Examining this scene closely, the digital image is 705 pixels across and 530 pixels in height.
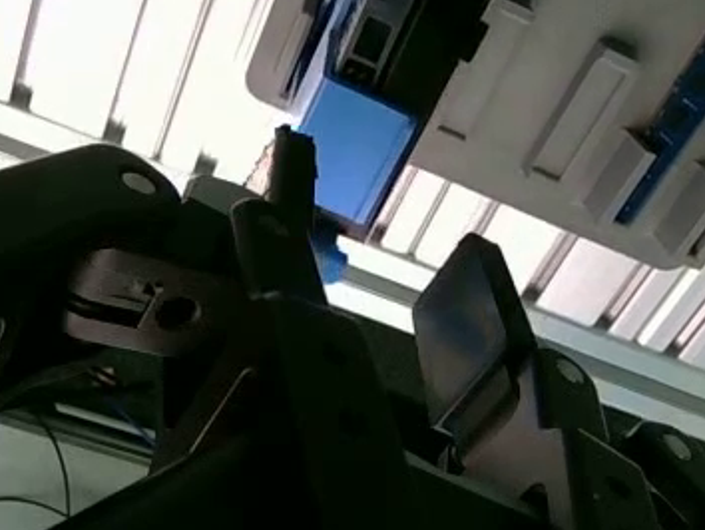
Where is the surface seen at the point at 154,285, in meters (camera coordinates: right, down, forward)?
(-0.026, 0.003, 0.103)

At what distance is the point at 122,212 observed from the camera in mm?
100

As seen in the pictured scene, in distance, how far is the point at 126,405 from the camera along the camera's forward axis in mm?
1197

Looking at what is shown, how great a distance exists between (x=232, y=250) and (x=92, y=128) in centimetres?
23.6

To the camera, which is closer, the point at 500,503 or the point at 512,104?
the point at 500,503

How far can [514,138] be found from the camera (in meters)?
0.318

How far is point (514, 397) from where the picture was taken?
4.66 inches

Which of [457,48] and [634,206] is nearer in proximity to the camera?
[457,48]

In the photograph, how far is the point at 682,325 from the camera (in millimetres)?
374

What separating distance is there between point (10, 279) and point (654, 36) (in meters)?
0.275

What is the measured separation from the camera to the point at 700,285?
363 millimetres

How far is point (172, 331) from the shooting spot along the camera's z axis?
0.345 feet

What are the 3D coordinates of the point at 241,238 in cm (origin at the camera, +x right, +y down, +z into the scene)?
(-1.5, -0.4, 10.8)

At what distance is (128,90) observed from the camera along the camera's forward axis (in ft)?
1.036

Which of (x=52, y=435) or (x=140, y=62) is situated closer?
(x=140, y=62)

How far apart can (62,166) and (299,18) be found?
7.87 inches

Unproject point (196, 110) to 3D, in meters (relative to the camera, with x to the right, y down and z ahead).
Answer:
(-0.064, -0.063, 0.320)

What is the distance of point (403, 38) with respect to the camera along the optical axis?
15.6cm

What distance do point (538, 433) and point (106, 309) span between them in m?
0.060

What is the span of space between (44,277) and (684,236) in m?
0.283

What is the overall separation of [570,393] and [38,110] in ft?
0.893

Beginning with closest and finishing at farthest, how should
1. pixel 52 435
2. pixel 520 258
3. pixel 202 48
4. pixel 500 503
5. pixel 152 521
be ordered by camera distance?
1. pixel 152 521
2. pixel 500 503
3. pixel 202 48
4. pixel 520 258
5. pixel 52 435

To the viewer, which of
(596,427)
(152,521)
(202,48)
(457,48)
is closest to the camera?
(152,521)
